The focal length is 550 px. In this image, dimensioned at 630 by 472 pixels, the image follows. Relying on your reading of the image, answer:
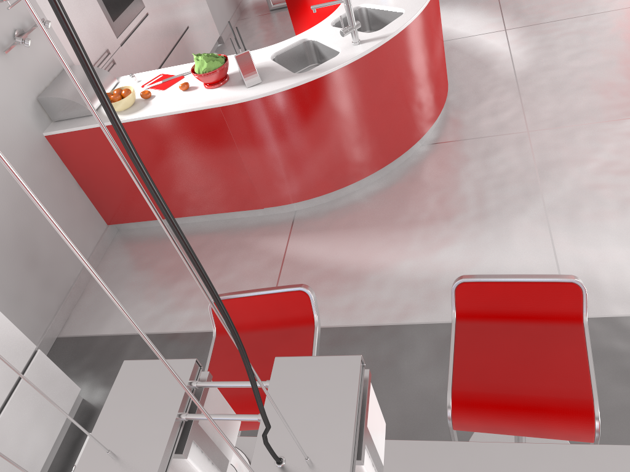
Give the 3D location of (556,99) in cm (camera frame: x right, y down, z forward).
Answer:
(164, -93, 372)

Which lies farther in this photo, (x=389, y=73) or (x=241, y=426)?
(x=389, y=73)

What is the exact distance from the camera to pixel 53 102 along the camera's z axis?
334 centimetres

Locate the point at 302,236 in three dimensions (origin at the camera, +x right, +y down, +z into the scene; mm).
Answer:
(-78, 2, 3395)

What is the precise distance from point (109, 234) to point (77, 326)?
775 mm

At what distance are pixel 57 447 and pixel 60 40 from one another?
253 cm

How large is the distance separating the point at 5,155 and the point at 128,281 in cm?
103

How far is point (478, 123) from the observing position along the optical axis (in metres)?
3.76

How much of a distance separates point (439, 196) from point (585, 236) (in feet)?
2.80

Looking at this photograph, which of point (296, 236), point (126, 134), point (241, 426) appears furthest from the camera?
point (296, 236)

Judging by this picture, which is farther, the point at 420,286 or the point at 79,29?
the point at 79,29

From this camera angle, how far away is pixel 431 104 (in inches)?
143

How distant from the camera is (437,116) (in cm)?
376

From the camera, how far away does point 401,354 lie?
8.53 feet

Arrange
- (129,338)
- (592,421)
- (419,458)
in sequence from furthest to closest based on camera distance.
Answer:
(129,338) → (592,421) → (419,458)

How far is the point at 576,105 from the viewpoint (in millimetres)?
3616

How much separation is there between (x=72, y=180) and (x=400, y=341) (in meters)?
2.38

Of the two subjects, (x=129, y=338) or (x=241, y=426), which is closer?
(x=241, y=426)

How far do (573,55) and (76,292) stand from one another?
3.89 m

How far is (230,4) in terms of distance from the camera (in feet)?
20.8

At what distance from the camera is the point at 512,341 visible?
5.47 ft

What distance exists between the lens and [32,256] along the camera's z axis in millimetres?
3211

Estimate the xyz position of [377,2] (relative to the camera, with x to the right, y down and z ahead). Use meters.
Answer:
(0.40, -1.49, 3.47)
